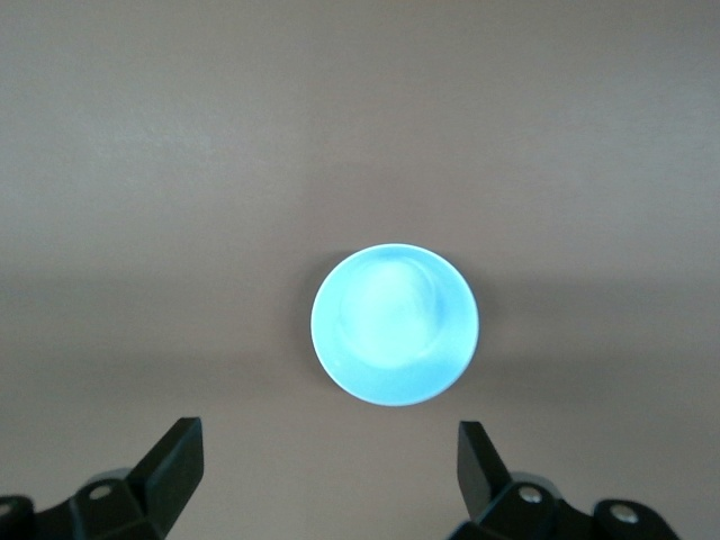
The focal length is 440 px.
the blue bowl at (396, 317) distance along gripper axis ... 7.5 inches
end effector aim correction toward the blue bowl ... 1.6 inches right and 0.0 inches up
